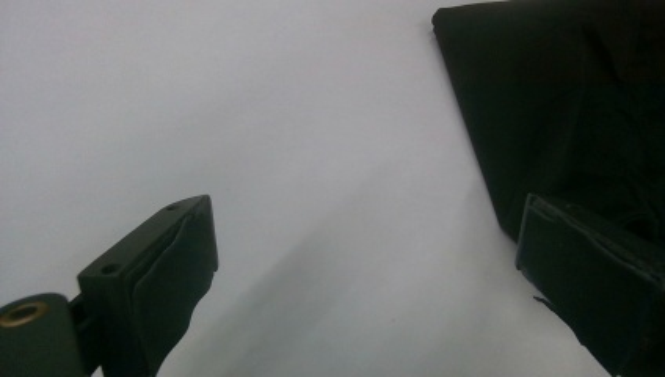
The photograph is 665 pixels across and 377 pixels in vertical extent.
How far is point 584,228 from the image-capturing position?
0.240 ft

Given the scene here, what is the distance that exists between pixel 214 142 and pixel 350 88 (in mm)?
86

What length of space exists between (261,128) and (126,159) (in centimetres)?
6.7

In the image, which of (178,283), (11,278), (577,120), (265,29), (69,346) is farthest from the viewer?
(265,29)

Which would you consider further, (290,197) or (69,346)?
(290,197)

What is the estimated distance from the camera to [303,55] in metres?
0.214

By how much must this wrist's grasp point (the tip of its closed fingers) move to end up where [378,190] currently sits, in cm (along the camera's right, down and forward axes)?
(1.4, -0.6, 6.0)

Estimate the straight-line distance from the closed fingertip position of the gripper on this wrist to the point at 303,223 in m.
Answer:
0.053

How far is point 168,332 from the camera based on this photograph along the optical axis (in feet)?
0.236

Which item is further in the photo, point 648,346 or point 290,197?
point 290,197

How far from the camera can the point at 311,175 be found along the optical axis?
17.3cm

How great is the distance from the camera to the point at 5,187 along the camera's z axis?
5.95 inches

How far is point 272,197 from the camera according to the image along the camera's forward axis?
165 millimetres

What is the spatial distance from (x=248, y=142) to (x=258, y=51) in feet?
0.228

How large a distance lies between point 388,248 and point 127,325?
0.116 meters

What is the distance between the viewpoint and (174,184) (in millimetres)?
162

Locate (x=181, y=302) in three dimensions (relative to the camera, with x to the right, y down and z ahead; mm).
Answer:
(-35, 26, 78)

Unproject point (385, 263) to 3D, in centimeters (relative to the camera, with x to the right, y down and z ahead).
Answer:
(2.4, 3.4, 15.6)

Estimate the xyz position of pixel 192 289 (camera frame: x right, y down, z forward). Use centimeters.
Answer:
(-3.4, 2.5, 8.3)

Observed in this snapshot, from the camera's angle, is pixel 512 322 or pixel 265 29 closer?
pixel 512 322

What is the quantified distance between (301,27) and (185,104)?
95mm

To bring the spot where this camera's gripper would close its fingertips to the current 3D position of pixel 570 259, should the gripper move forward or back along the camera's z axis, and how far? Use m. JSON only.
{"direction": "back", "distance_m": 0.037}

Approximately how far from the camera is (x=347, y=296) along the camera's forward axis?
0.147m

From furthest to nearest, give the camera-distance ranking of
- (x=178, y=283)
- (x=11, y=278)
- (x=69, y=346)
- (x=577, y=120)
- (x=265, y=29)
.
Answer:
(x=265, y=29)
(x=577, y=120)
(x=11, y=278)
(x=178, y=283)
(x=69, y=346)

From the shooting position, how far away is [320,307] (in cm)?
14.3

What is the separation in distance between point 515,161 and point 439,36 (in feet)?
0.332

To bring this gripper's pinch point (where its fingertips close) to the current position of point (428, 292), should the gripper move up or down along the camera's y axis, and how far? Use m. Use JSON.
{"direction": "down", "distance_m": 0.039}
